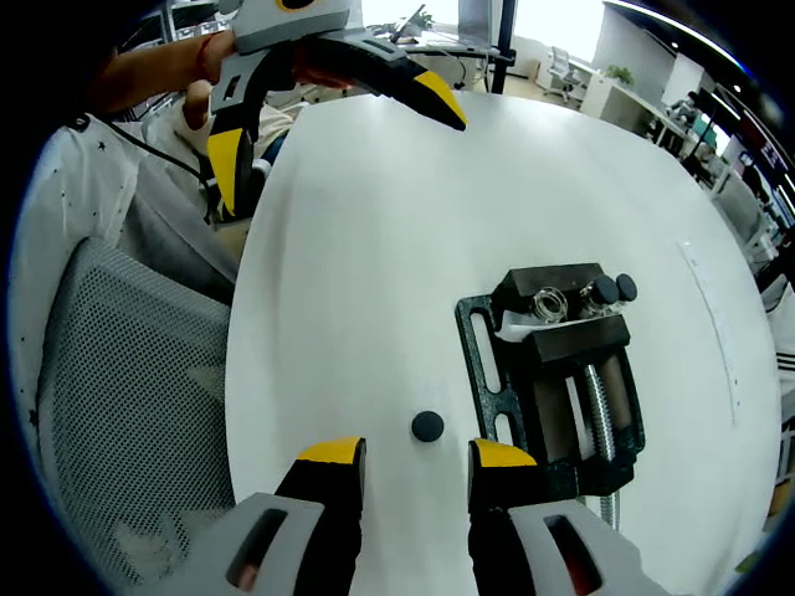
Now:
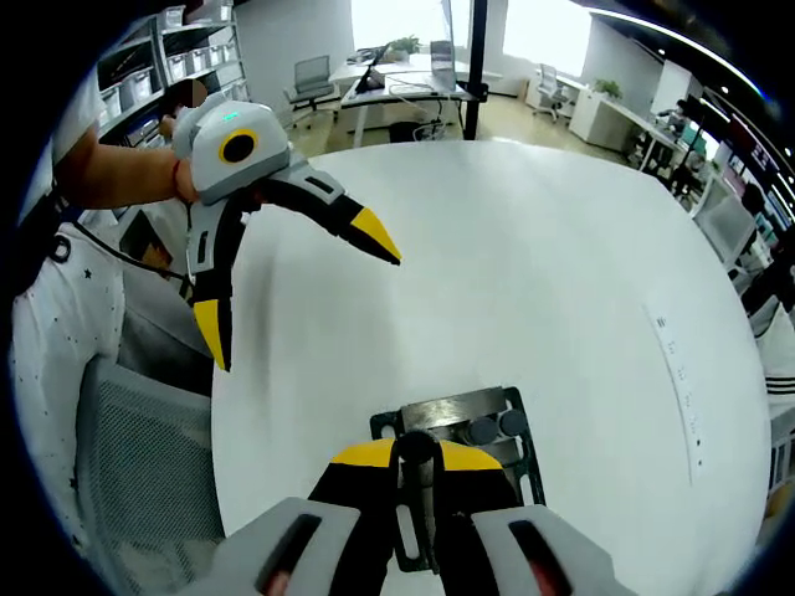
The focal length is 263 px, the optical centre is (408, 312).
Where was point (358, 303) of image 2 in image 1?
[426, 195]
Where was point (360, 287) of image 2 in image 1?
[426, 183]
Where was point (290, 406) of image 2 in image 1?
[347, 298]
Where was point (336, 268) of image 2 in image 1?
[395, 168]
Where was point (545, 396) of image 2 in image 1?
hidden
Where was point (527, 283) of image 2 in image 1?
[584, 200]
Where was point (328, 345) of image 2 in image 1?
[396, 231]
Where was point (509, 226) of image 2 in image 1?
[558, 156]
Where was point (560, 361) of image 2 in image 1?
[627, 268]
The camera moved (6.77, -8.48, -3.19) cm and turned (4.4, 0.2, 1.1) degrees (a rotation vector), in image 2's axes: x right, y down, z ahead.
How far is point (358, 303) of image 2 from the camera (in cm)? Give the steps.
Match in image 1: (426, 195)
Lens distortion: too large to triangulate
Depth by eye ~ 27.6 cm
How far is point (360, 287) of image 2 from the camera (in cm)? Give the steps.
Match in image 1: (426, 183)
Lens distortion: too large to triangulate
Depth by eye ~ 28.6 cm
